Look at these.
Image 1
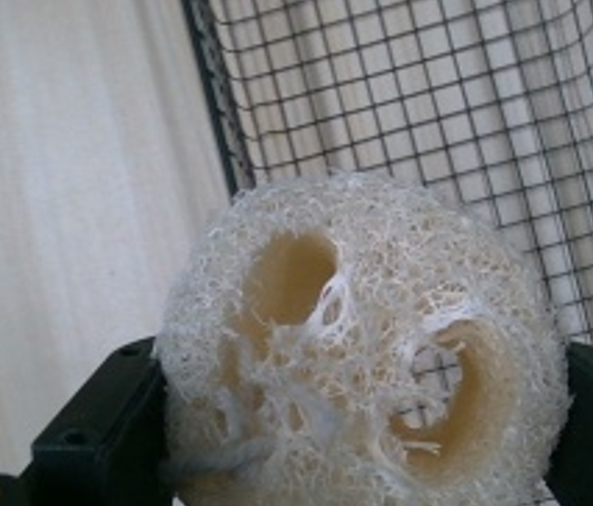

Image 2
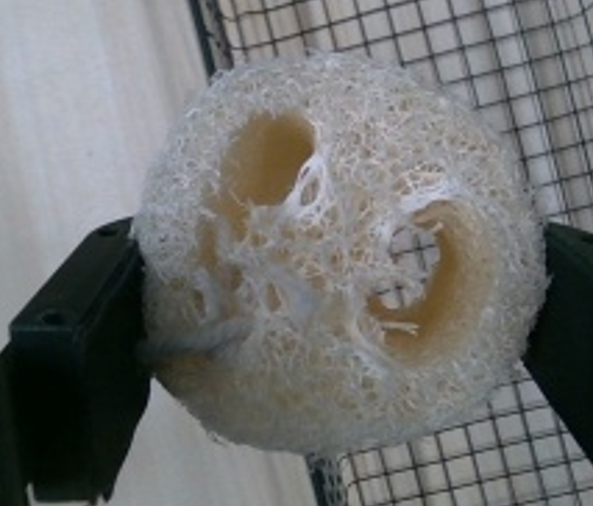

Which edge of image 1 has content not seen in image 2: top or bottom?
top

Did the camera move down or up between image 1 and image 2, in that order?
down

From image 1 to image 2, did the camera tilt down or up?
down

